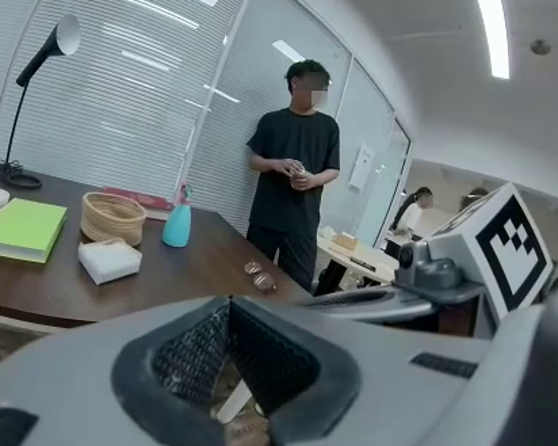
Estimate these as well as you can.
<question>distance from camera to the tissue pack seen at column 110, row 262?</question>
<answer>about 29 cm</answer>
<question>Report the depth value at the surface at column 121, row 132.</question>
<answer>about 72 cm</answer>
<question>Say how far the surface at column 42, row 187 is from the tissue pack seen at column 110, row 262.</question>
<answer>about 57 cm</answer>
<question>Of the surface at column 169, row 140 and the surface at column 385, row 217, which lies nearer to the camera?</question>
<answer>the surface at column 169, row 140</answer>
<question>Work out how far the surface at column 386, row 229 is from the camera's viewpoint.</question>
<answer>about 318 cm</answer>
